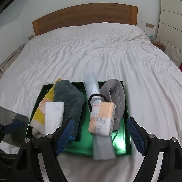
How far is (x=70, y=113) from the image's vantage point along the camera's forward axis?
202mm

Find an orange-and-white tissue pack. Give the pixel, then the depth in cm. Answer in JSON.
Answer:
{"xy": [102, 119], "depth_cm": 16.3}

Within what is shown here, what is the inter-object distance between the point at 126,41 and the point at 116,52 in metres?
0.265

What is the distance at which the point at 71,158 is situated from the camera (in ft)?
0.491

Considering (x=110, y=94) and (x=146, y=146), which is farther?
(x=110, y=94)

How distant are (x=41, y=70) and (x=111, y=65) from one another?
357 mm

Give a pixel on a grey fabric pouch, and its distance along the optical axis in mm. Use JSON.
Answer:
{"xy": [116, 95], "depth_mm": 207}

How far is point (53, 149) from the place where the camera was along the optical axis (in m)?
0.059

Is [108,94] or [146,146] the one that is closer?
[146,146]

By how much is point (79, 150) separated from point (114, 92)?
0.165 meters

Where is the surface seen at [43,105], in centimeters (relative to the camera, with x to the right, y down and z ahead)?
(-13.7, 3.8, 22.2)

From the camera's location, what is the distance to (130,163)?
11.5 cm

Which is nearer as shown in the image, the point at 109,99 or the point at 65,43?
the point at 109,99

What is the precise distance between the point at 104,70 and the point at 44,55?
19.34 inches

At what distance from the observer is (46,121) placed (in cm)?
17.7

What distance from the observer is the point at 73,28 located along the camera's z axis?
0.757 metres

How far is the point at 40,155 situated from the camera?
13.8cm

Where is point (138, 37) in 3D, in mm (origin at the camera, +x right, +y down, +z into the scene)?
(393, -471, 564)

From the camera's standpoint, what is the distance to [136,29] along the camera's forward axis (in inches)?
23.79

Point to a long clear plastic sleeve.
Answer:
(92, 85)

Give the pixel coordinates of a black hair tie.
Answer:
(97, 96)
